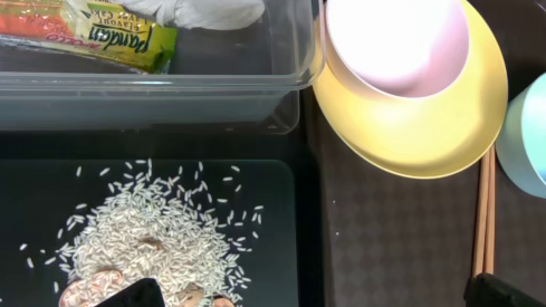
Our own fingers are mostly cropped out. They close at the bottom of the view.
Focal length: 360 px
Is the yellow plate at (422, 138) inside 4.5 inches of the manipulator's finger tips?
no
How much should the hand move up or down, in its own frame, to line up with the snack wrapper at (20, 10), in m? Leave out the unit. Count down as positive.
-0.061
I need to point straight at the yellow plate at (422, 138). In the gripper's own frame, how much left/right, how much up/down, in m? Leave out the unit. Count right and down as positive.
[0.095, 0.043]
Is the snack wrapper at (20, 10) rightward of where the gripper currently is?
no
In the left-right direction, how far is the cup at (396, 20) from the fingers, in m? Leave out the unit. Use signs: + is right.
0.076
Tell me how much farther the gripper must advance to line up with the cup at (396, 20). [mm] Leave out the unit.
281
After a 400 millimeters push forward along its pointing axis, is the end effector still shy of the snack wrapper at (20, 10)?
no
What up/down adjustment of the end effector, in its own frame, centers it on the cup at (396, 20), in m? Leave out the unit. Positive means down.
-0.048
